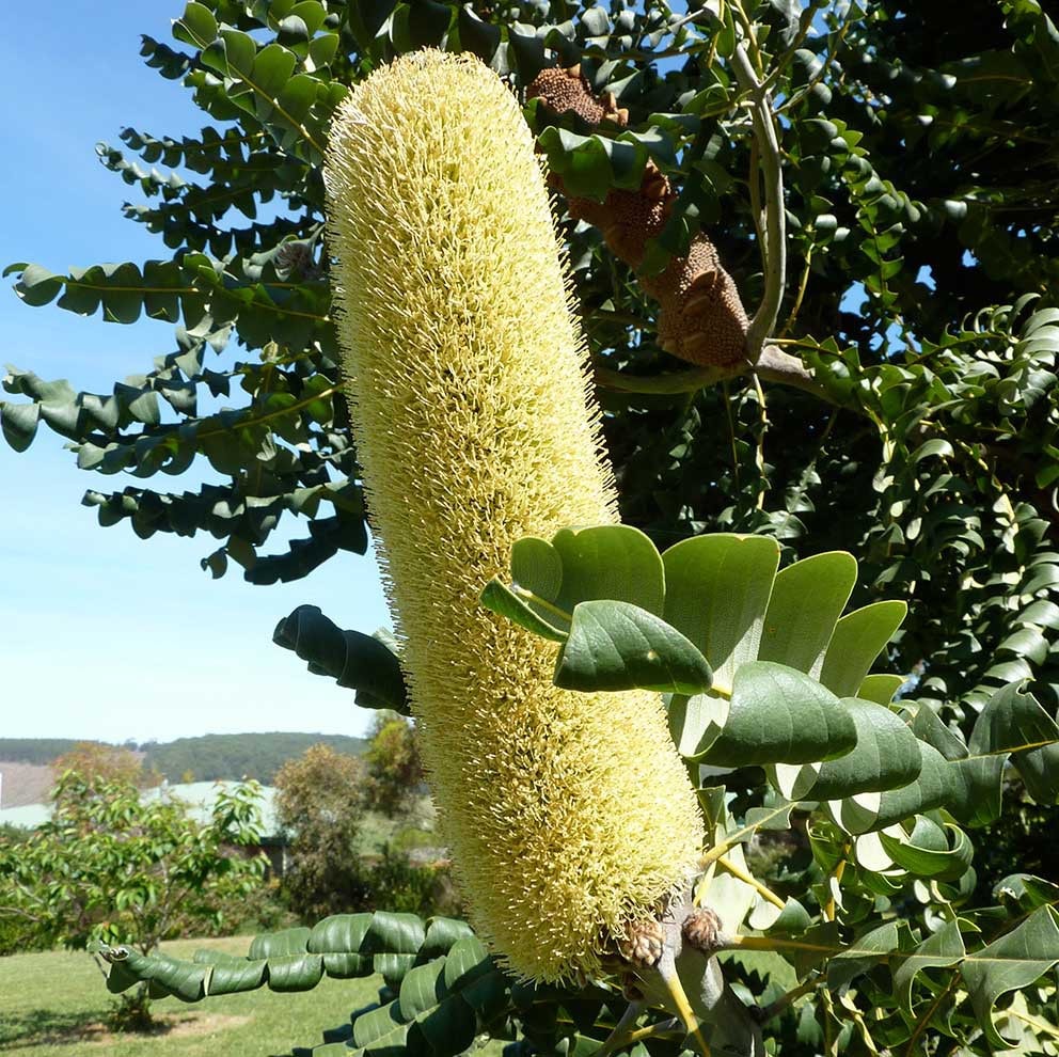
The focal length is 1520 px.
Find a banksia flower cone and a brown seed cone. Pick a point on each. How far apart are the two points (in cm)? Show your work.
Banksia flower cone: at (485, 488), depth: about 51.7 cm
Brown seed cone: at (643, 218), depth: about 69.8 cm
Difference in the image plane: about 14.6 cm
Depth difference = 69.8 - 51.7 = 18.1 cm
Straight-line distance = sqrt(difference in the image plane^2 + depth difference^2) = sqrt(14.6^2 + 18.1^2) = 23.3 cm
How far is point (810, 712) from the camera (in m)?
0.449
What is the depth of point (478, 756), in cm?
51.4
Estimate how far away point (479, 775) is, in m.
0.514
